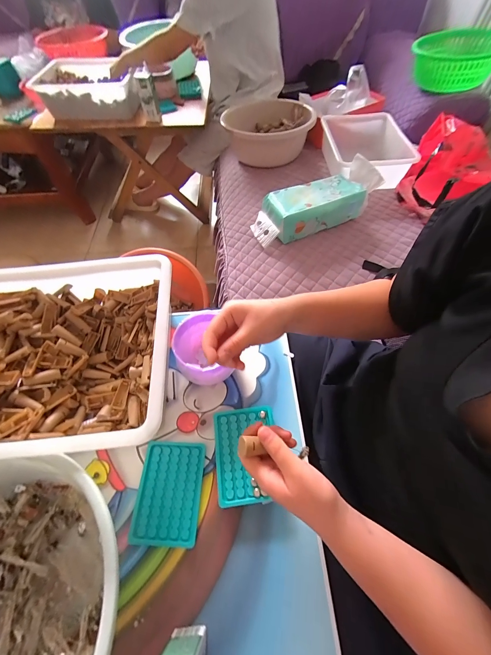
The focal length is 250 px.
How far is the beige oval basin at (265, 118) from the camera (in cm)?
95.0
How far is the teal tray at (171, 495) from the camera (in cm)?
38.2
